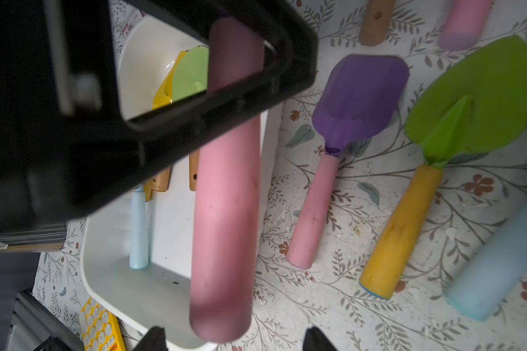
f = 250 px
> Suppose the pale blue shovel at (489, 275) gets packed so it sits right over the purple shovel at (355, 108). In the photo, does the pale blue shovel at (489, 275) move right or left?
A) left
B) right
A)
> From the camera's view, which side of the purple shovel at (355, 108) should you push, right or left, to slide it toward the pale blue shovel at (489, 275)?
A) right
B) left
B)
> Which side of the photo, top or bottom, should a crop start from so that the purple shovel at (355, 108) disappears before the pale blue shovel at (489, 275)?
A) top
B) bottom
A)
